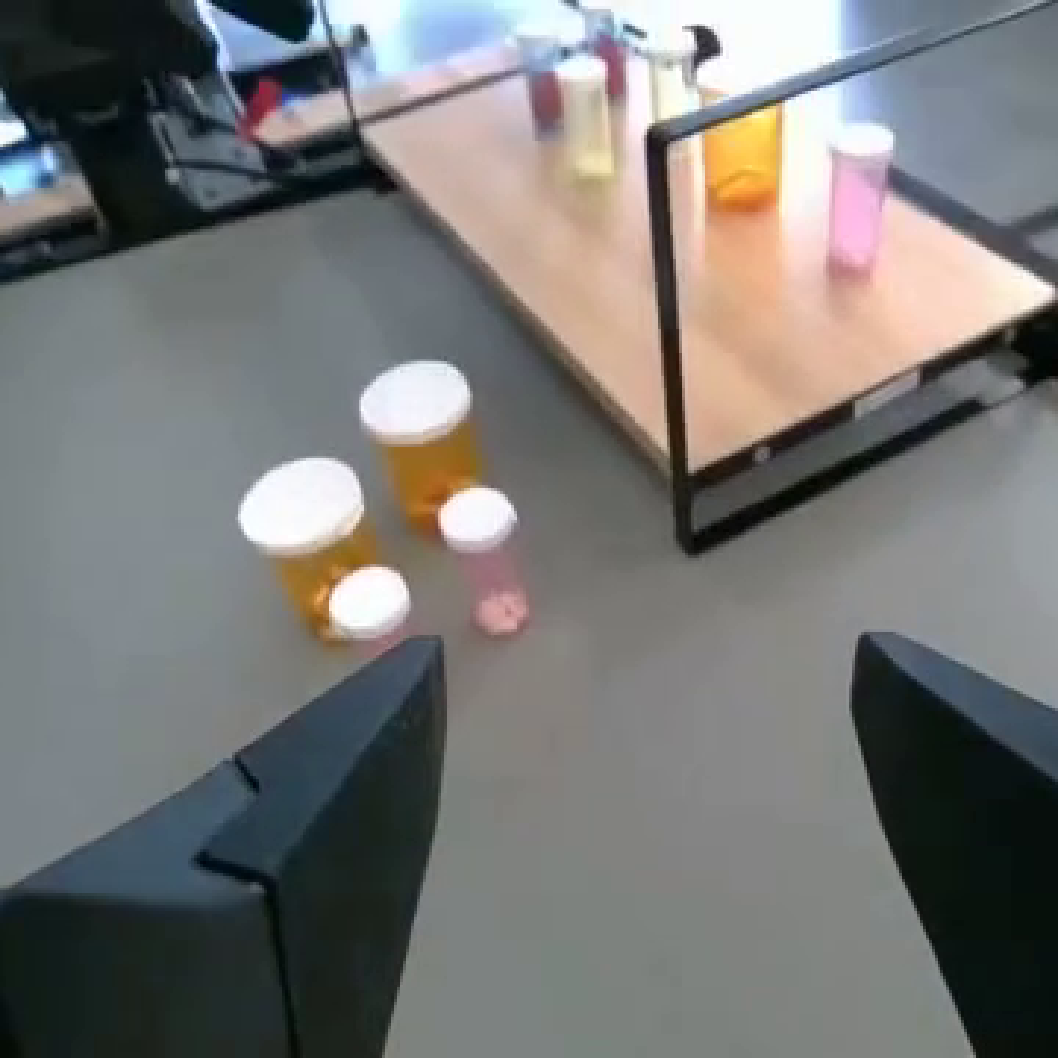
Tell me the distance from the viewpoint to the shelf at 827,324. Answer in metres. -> 0.418
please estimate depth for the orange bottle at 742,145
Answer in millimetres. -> 477
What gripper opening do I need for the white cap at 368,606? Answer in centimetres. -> 2.6
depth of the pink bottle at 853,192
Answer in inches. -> 16.4
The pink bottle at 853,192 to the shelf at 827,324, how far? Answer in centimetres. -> 5.8
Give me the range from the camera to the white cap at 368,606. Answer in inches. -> 12.3
